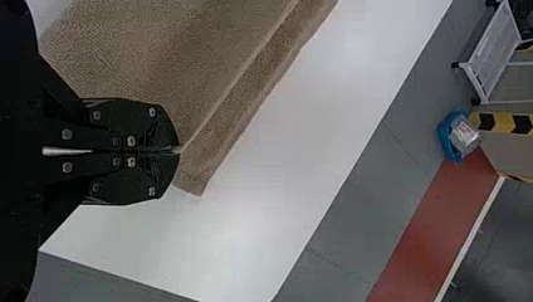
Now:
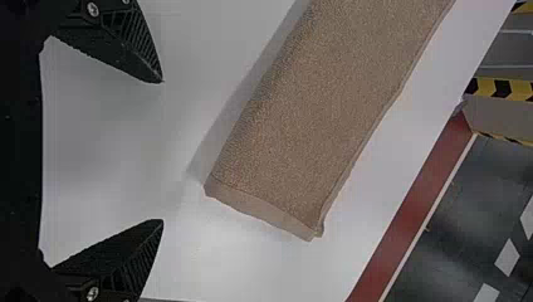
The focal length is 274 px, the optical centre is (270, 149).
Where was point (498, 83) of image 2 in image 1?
[518, 119]
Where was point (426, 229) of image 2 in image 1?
[453, 284]
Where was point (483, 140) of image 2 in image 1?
[513, 185]
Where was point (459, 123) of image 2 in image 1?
[477, 162]
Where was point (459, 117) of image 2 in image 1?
[477, 154]
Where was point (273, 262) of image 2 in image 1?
[145, 214]
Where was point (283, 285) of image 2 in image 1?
[164, 250]
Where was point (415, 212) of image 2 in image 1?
[435, 260]
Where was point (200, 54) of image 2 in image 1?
out of view
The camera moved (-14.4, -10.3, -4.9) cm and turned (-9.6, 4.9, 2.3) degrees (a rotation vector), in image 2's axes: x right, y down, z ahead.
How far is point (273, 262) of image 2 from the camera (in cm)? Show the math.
Same point in image 1: (145, 214)
Lens distortion: small
Corrected for the turn = (145, 214) rotated by (9.6, -4.9, -2.3) degrees = (121, 174)
Parallax in x = 121 - 273 = -152 px
Pixels from centre = 121 - 270 = -149 px
Depth = (focal length * move right - pixels from centre * move ahead) / parallax = (274 * (-14.4) - (-149) * (-4.9)) / (-152) = (-3945.6 - 730.1) / (-152) = -4675.7 / (-152) = 30.8 cm
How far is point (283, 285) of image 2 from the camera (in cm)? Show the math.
Same point in image 1: (164, 250)
Lens distortion: small
Corrected for the turn = (164, 250) rotated by (9.6, -4.9, -2.3) degrees = (145, 208)
Parallax in x = 145 - 283 = -138 px
Pixels from centre = 145 - 270 = -125 px
Depth = (focal length * move right - pixels from centre * move ahead) / parallax = (274 * (-14.4) - (-125) * (-4.9)) / (-138) = (-3945.6 - 612.5) / (-138) = -4558.1 / (-138) = 33.0 cm
